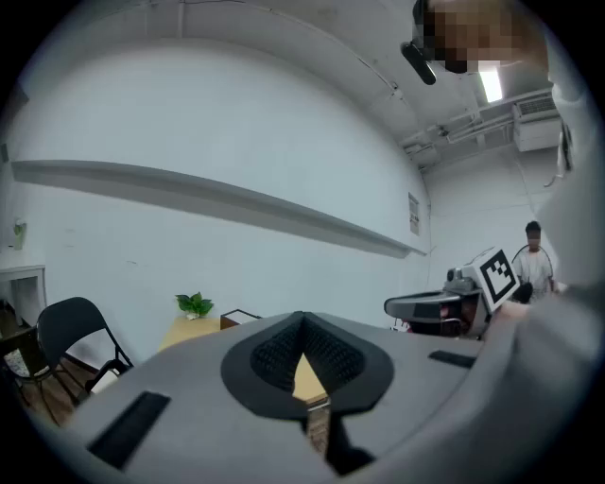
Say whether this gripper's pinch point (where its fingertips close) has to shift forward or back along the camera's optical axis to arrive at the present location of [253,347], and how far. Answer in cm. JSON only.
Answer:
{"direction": "back", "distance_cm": 5.3}

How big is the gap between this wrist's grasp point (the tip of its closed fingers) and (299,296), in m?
0.959

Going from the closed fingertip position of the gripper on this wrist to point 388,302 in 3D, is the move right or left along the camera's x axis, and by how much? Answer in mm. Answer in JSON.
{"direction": "right", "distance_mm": 110}

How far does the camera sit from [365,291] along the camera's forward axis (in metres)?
1.332

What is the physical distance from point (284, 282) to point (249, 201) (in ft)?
1.923

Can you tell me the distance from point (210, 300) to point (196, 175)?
705 millimetres

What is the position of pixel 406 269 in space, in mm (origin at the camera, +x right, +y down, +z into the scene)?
(1507, 413, 1774)

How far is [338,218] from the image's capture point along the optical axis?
1006 mm

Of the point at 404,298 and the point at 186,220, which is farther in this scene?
the point at 186,220

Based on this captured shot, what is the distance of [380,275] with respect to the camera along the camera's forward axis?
146.0 centimetres

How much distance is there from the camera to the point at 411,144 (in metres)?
1.755

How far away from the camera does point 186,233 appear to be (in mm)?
697

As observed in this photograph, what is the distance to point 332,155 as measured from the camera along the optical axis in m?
1.021

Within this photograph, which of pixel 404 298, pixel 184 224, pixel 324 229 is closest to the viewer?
pixel 404 298

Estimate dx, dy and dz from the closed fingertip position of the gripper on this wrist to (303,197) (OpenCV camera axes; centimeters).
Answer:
(0.0, -33.2, 76.1)

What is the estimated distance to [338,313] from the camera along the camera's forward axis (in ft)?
3.827

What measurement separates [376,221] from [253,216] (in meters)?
1.057

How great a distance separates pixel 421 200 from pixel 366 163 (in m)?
1.563

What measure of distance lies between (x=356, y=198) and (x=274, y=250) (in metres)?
0.776

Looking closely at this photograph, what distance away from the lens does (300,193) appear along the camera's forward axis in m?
0.859

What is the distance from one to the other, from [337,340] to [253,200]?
93.5 centimetres

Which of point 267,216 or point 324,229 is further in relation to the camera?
point 324,229

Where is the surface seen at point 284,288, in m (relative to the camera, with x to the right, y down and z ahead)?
(-0.128, 0.329, 0.953)

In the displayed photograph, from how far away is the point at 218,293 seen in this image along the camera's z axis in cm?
76.3

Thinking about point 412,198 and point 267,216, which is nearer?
point 267,216

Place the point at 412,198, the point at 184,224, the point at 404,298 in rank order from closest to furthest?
the point at 404,298 < the point at 184,224 < the point at 412,198

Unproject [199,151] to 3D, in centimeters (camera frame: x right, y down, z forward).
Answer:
(-55.6, -48.7, 59.9)
